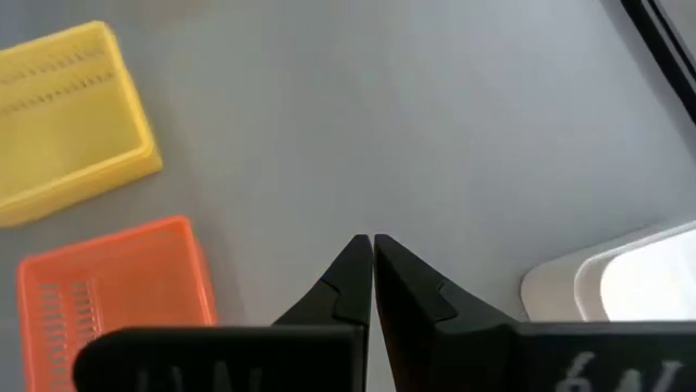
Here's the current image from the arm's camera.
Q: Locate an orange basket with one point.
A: (114, 289)
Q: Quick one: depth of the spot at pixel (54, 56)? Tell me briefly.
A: Along the camera's viewing axis, the spot at pixel (54, 56) is 26.6 centimetres out.
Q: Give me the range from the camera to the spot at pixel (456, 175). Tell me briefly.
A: From the lens, the spot at pixel (456, 175) is about 31.2 centimetres away.
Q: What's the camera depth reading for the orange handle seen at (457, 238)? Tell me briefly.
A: There isn't an orange handle in this view.
